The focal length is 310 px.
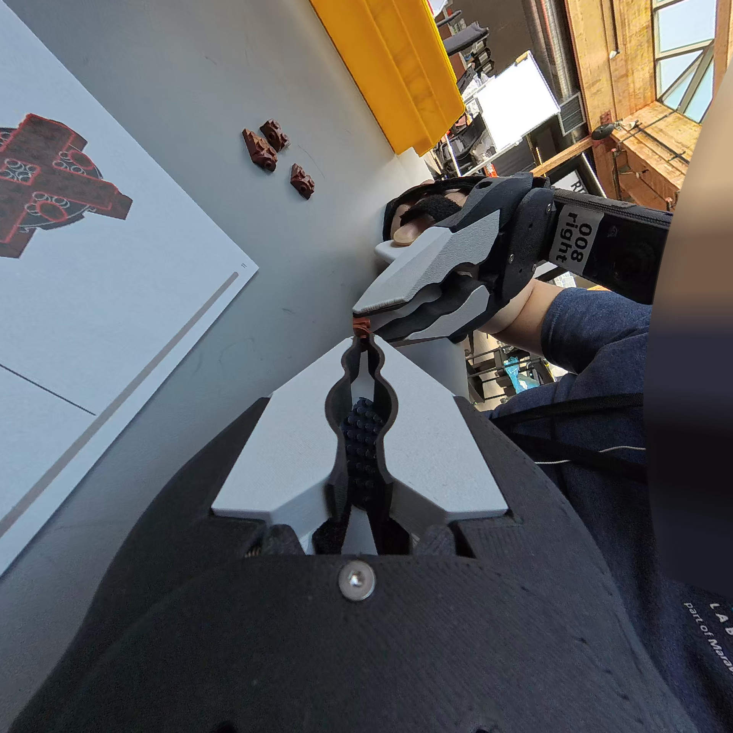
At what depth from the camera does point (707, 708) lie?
17.9 cm

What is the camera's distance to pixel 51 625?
0.228 ft

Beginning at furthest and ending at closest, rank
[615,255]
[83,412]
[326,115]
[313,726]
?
1. [326,115]
2. [615,255]
3. [83,412]
4. [313,726]

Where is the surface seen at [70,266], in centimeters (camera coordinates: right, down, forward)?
(-9.0, -3.0, 9.3)

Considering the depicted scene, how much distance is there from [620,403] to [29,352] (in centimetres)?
37.7

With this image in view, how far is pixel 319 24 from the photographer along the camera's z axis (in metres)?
0.35

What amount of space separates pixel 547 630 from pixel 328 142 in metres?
0.34

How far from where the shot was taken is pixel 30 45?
0.10 m

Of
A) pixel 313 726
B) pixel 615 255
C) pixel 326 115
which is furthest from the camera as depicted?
pixel 326 115

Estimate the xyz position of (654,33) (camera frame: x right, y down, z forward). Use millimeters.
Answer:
(4471, -5170, 4767)

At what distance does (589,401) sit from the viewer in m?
0.30

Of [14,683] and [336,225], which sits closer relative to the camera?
[14,683]

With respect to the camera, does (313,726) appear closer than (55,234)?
Yes

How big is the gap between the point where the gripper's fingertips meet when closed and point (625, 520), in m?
0.26

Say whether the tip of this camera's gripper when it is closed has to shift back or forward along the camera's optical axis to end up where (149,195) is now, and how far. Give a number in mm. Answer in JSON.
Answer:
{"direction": "back", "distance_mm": 32}

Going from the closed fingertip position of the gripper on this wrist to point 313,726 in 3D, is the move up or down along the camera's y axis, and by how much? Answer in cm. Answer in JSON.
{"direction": "down", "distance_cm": 5.8}

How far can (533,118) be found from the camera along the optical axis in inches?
122.25

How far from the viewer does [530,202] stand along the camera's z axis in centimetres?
18.3

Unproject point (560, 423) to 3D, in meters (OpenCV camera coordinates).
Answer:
(0.199, 0.059, 0.315)

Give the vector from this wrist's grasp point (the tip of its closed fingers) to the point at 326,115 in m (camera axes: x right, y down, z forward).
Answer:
(-0.037, -0.222, 0.137)

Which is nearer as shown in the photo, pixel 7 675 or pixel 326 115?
pixel 7 675

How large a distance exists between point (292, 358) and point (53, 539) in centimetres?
10.2

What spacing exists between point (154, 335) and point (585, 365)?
0.43m

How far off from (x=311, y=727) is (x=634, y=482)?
12.28 inches

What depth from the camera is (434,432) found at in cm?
8.3

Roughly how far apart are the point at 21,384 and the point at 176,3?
0.730 ft

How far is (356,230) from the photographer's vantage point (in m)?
0.26
